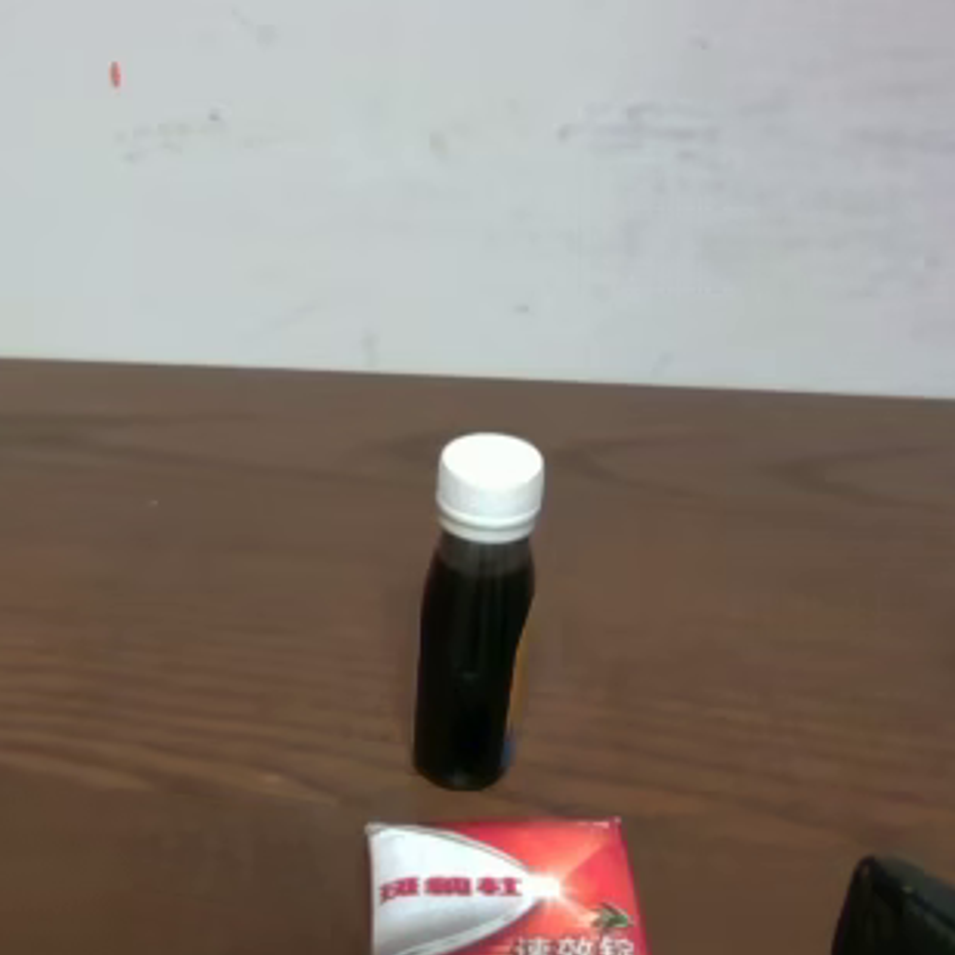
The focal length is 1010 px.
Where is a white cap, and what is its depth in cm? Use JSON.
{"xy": [492, 465], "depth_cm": 28.1}
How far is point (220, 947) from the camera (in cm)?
28.1
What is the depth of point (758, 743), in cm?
34.8
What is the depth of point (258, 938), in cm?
28.3
